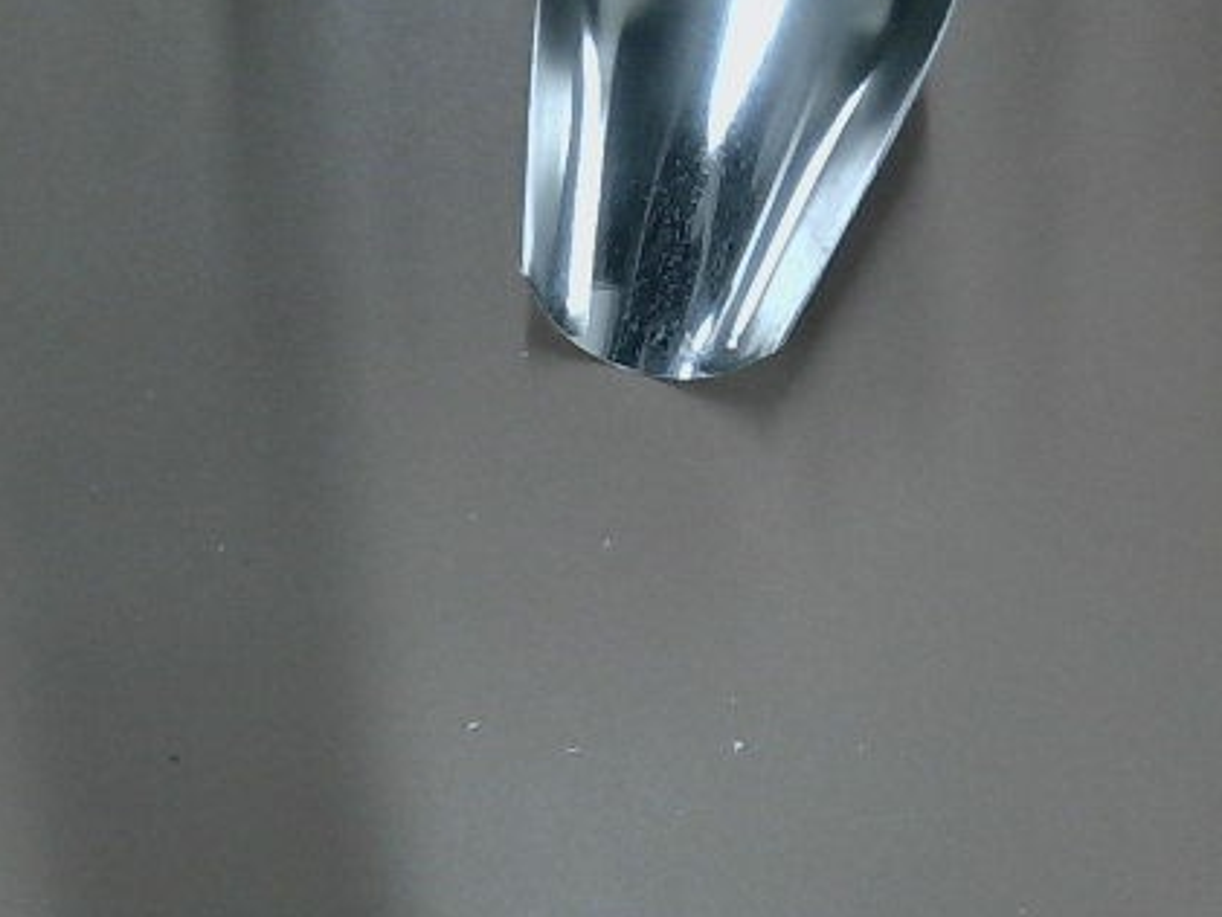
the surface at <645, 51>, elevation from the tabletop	2.4 cm
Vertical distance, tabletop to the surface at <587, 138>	2.3 cm
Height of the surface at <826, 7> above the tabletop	2.7 cm
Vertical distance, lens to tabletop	35.5 cm
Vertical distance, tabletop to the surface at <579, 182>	2.1 cm
